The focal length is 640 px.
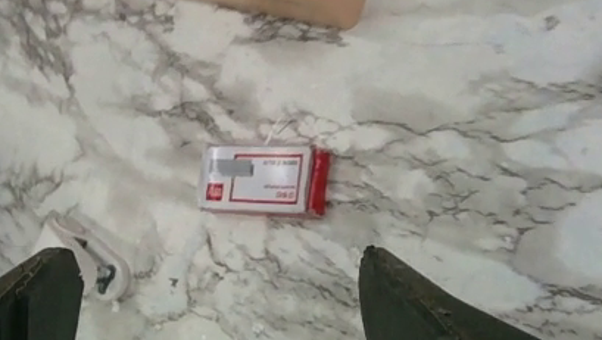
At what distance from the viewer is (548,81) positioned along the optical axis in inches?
12.23

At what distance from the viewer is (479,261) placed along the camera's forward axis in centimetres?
30.7

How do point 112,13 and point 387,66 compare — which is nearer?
point 387,66

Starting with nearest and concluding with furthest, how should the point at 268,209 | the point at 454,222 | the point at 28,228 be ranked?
the point at 454,222, the point at 268,209, the point at 28,228

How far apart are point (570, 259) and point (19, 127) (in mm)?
372

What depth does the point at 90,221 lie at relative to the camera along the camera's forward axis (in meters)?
0.410

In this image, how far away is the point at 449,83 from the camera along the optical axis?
1.082 ft

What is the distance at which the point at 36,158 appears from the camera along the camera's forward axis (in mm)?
443

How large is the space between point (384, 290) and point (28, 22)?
43.9 cm

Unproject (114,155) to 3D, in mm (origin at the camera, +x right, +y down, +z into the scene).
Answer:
(-124, -10, 413)

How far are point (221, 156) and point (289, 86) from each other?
5.6 centimetres

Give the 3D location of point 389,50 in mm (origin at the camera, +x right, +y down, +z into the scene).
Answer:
(46, -63, 346)

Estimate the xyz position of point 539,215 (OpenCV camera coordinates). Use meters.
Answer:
(0.107, 0.021, 0.300)

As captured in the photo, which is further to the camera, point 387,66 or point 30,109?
point 30,109

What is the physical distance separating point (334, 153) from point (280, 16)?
0.302 feet

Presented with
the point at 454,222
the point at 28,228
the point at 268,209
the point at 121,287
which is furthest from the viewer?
the point at 28,228

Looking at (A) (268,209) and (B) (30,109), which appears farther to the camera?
(B) (30,109)

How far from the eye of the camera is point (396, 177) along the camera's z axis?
33.1 cm

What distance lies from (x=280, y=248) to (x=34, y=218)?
0.194m

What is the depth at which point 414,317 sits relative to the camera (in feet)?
0.339

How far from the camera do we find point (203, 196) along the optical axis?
1.174 feet

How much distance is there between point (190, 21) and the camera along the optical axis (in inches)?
16.05

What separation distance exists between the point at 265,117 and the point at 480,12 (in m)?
0.127
